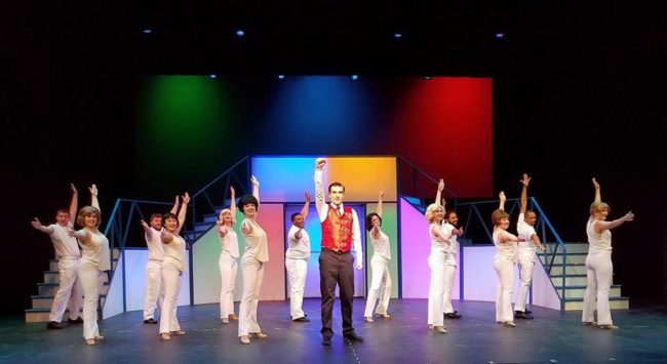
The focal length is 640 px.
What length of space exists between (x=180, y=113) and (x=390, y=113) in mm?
4524

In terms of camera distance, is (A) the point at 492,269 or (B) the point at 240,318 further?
(A) the point at 492,269

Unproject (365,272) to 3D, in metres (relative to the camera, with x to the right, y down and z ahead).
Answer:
(0.57, 1.60, 11.38)

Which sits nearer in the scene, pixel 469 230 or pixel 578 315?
pixel 578 315

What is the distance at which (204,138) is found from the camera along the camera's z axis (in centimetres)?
1373

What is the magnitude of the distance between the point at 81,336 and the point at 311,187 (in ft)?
17.0

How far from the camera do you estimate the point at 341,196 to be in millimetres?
6445

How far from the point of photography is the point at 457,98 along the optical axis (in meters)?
14.2

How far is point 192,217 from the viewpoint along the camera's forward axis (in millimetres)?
12062

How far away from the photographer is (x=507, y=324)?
25.1 ft

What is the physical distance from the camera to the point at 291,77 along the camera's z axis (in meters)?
13.9

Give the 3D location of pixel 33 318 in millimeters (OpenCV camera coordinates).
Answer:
(-3950, 1796, 8469)

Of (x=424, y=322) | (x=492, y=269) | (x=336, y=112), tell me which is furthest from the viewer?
(x=336, y=112)

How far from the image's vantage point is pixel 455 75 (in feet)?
40.0

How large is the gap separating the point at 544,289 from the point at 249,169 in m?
5.27

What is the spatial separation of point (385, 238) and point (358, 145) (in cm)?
579

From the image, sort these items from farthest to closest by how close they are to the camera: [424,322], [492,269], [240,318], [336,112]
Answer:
[336,112] → [492,269] → [424,322] → [240,318]

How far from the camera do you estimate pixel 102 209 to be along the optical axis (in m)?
11.6

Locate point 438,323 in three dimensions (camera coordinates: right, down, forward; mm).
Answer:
(1172, 1578, 7168)

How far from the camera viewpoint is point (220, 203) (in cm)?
1342

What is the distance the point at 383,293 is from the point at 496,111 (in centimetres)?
657

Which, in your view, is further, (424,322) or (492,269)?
(492,269)

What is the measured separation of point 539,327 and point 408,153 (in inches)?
273
